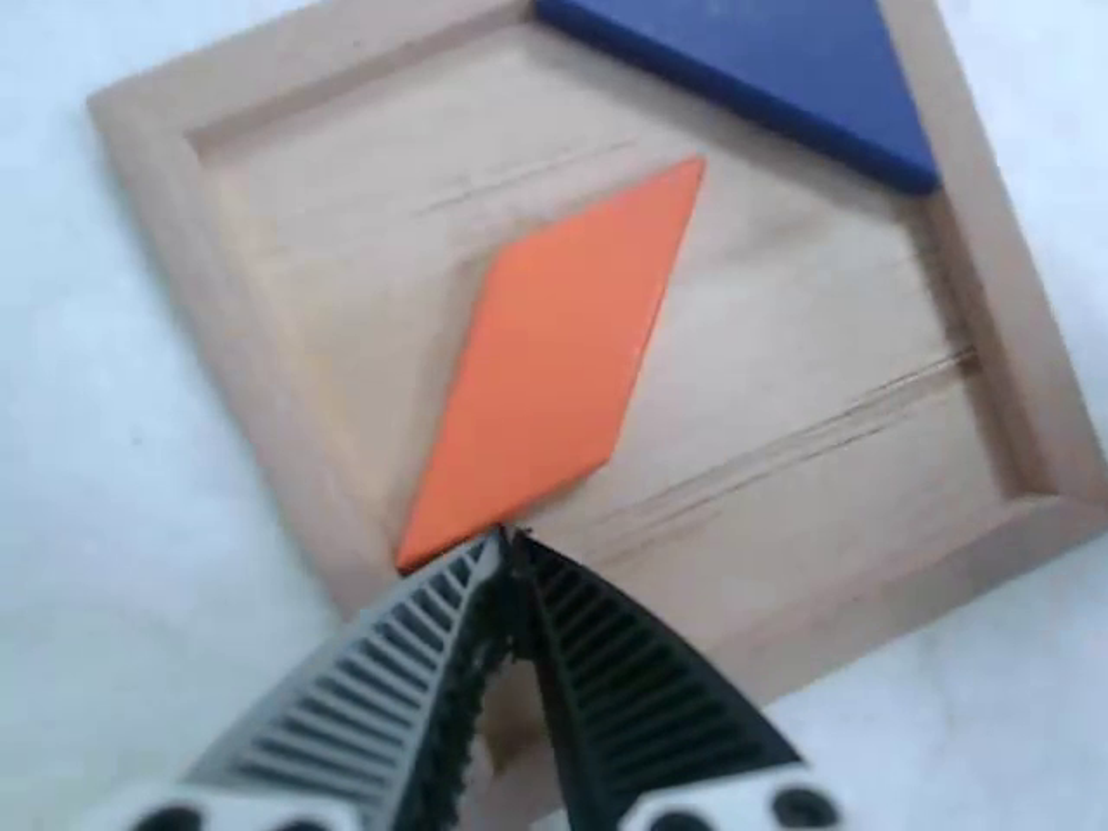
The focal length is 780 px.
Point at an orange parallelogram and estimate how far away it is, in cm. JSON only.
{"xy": [554, 355], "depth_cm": 13.0}
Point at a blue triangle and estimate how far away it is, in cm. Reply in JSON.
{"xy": [762, 59], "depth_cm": 13.1}
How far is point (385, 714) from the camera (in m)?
0.090
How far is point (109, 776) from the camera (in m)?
0.125
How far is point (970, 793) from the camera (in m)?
0.141
